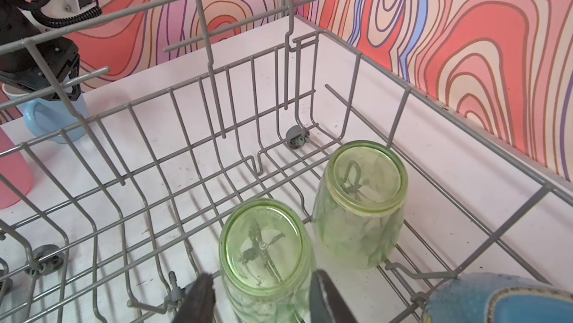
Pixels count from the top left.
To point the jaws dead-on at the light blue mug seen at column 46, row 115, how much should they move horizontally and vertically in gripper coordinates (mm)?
left by 286, down by 87
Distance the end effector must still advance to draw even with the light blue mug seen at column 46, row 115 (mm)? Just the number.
304
